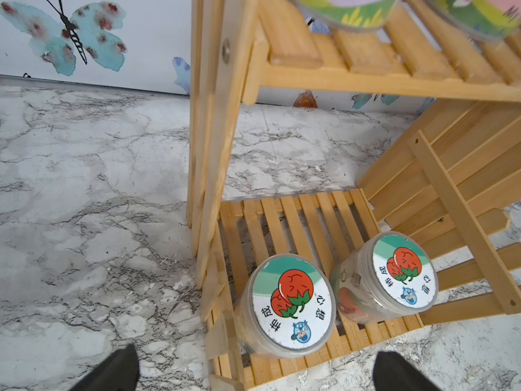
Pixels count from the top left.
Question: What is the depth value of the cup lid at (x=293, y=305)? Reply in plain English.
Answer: The cup lid at (x=293, y=305) has a depth from the camera of 22.3 cm.

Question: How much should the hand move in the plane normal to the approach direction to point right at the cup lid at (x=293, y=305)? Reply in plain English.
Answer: To center the cup lid at (x=293, y=305) on the tool axis, the gripper moves 3.3 cm to the right and 7.7 cm down.

